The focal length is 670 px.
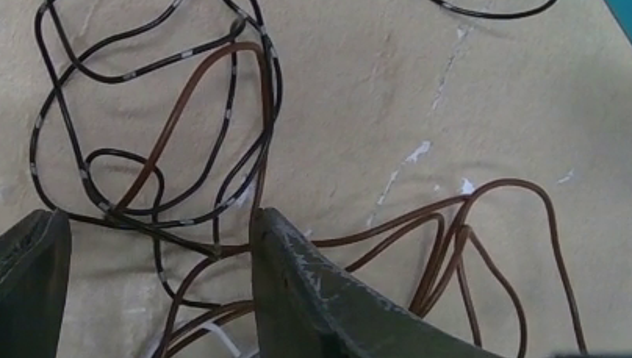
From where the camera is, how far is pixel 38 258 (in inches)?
4.33

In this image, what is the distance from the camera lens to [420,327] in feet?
0.296

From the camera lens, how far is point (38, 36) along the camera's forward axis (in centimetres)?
15.4

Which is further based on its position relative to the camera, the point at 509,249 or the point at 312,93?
the point at 509,249

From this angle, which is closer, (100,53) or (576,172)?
(100,53)

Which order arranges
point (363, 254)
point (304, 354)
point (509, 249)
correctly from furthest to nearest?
point (509, 249)
point (363, 254)
point (304, 354)

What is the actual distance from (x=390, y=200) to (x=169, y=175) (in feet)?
0.222

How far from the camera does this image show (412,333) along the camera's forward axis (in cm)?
8.6

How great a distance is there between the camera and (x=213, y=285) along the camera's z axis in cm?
18.8

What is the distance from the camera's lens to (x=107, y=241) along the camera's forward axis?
0.172 metres

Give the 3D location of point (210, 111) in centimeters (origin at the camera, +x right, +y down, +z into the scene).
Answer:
(-2.8, -1.8, 17.7)

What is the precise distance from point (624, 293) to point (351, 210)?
0.365ft

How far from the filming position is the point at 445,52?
0.204 m

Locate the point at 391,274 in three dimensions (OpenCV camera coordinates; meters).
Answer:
(0.022, 0.028, 0.212)

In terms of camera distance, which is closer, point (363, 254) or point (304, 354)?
point (304, 354)

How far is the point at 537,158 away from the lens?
22.7cm

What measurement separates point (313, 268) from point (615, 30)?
0.540ft

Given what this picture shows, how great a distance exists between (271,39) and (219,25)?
0.015 meters

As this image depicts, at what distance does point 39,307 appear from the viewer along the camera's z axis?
0.113 metres

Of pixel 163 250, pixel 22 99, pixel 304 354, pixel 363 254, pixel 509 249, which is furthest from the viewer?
pixel 509 249

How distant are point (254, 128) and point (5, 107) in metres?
0.066

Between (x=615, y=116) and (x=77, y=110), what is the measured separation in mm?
172

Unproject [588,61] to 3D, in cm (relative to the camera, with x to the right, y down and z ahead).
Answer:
(8.5, -3.8, 22.7)
